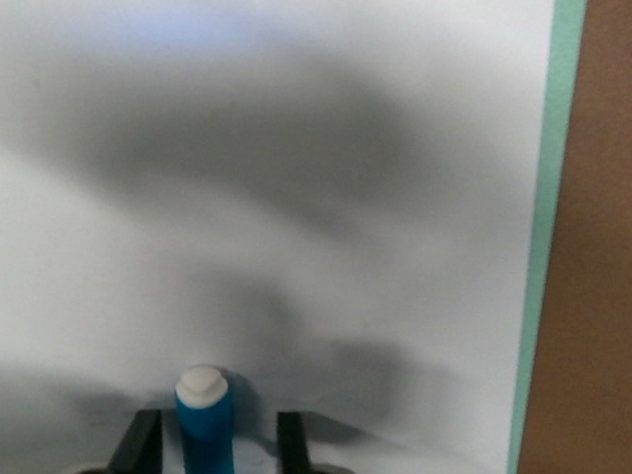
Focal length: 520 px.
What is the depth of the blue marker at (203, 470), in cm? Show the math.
Actual size: about 1.5 cm
Edge pixels: (185, 472), (234, 468)
Apparent size = sqrt((234 - 185)^2 + (472 - 468)^2) = 49 px
Depth = focal length * actual size / apparent size = 520 * 1.5 / 49 = 15.9 cm
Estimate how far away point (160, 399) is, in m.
0.163
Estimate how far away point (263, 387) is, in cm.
15.8
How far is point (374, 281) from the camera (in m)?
0.144
